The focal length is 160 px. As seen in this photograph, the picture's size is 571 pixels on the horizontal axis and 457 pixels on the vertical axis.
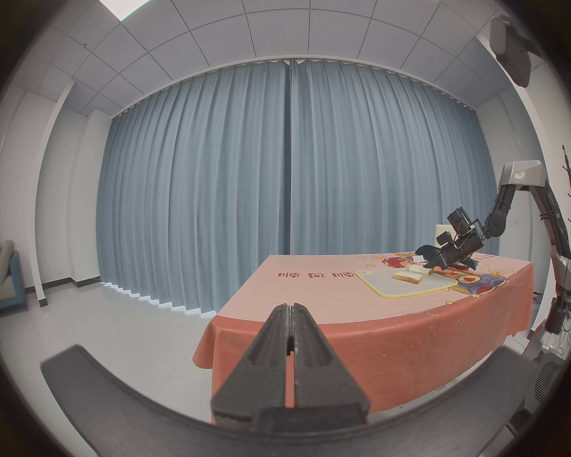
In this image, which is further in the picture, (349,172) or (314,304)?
(349,172)

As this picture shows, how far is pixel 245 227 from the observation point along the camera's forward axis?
51.44 inches

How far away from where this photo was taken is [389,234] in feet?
4.057

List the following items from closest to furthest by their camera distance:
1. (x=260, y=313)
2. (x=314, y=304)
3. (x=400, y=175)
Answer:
(x=260, y=313) → (x=314, y=304) → (x=400, y=175)

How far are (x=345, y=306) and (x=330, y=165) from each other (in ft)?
4.141

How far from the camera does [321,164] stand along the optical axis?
49.55 inches

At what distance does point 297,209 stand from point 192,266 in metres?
1.138

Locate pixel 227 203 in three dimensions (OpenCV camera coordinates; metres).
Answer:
(-0.509, -0.211, 1.328)

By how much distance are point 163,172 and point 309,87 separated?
5.837ft

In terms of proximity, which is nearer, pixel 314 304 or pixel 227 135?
pixel 314 304

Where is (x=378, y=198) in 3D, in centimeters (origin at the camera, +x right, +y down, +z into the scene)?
(81.8, -25.5, 122.6)

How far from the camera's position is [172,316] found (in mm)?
1198

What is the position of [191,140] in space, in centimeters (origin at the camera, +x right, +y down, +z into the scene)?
(-97.3, -89.9, 132.2)

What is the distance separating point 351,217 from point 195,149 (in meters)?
1.613

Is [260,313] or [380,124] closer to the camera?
[260,313]

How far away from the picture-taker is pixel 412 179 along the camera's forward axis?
119.8 cm

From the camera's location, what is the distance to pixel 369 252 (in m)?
1.231

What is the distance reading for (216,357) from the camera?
0.180m

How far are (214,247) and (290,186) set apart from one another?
0.851m

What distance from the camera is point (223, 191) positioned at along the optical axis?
4.354 ft

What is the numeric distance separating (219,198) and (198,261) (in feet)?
2.029

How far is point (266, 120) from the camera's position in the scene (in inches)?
49.86

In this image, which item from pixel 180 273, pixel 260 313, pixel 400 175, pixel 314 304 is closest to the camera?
pixel 260 313
